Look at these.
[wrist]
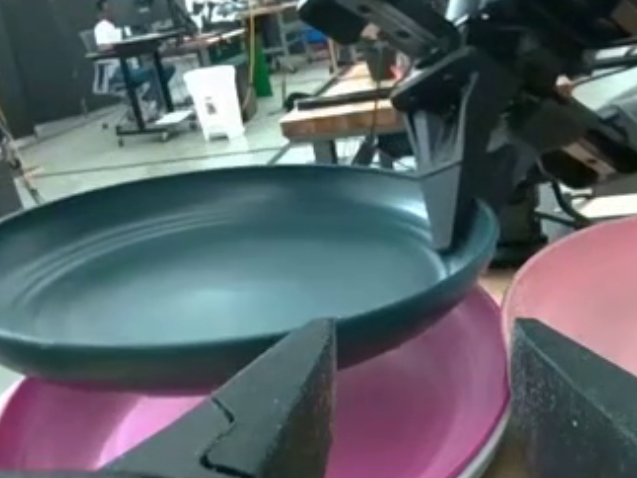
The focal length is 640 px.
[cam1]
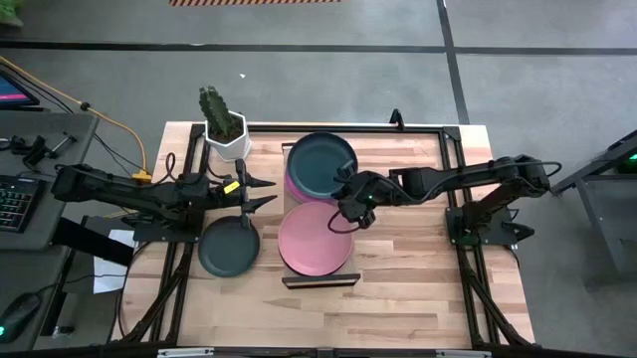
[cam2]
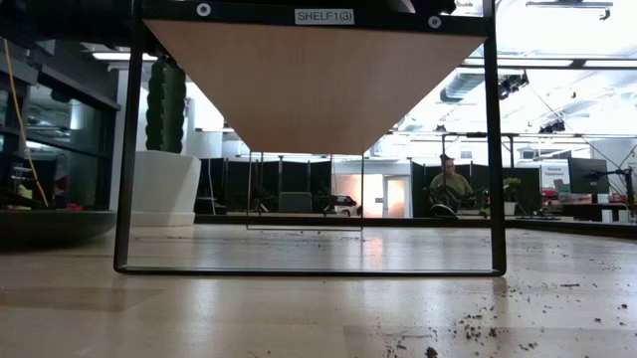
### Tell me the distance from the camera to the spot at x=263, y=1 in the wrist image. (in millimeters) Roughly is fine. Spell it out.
Five thousand five hundred eighty-two millimetres

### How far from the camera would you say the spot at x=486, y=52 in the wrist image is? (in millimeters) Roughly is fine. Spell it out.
Two hundred seventy-two millimetres

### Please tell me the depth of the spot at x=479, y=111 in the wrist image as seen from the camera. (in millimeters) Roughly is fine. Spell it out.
Two hundred sixty-six millimetres

